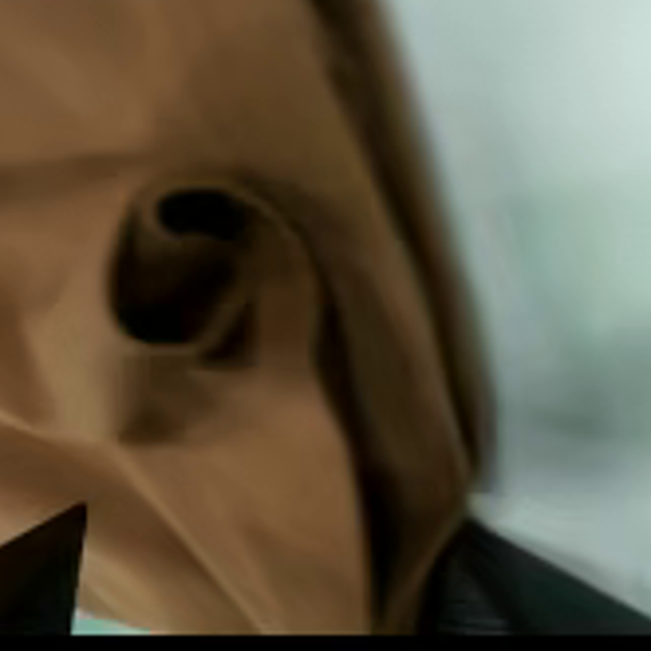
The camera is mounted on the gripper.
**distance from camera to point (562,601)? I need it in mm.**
145

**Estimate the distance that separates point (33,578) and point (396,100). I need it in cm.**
10.1

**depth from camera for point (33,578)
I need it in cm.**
15.2

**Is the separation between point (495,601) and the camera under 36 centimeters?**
yes

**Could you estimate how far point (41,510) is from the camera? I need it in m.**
0.244

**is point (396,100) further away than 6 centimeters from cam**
yes

